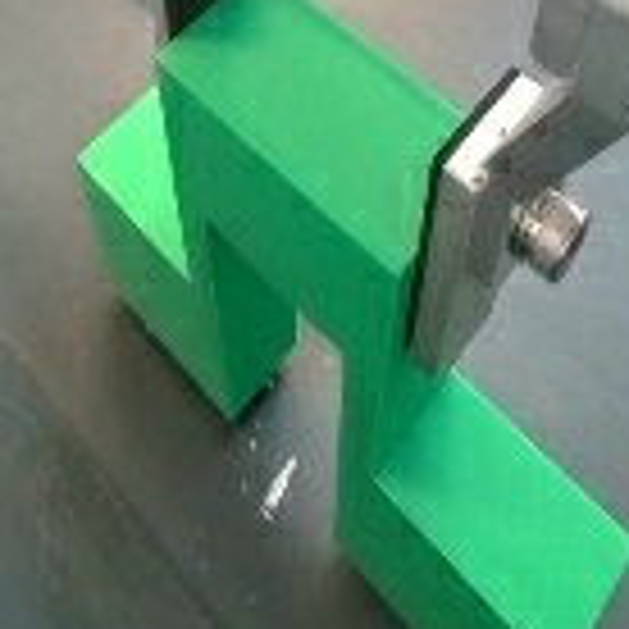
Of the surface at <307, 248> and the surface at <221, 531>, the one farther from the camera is the surface at <221, 531>.
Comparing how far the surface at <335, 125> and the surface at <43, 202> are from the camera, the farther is the surface at <43, 202>.
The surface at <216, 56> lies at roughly 14 cm from the camera.
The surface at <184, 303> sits 20 cm from the camera.
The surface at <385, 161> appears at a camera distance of 13 cm.
